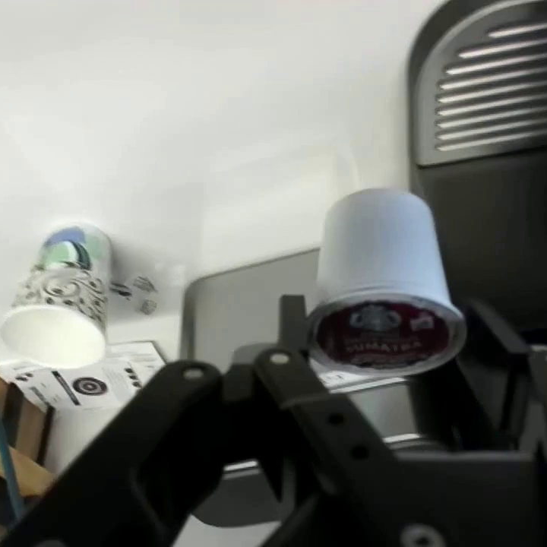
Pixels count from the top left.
farther from viewpoint the Sumatra coffee pod vs the patterned paper cup: patterned paper cup
width across the Sumatra coffee pod (millimetres): 38
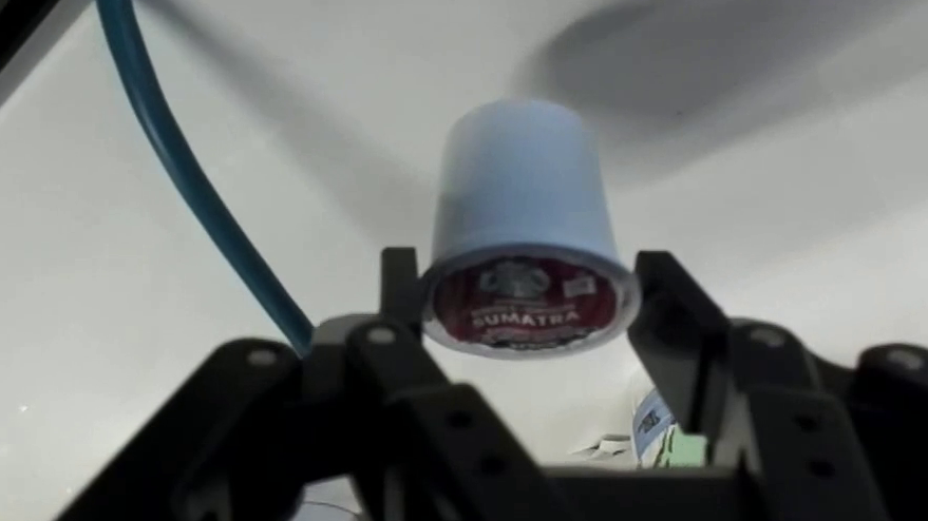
width across the coffee pod (millimetres): 37
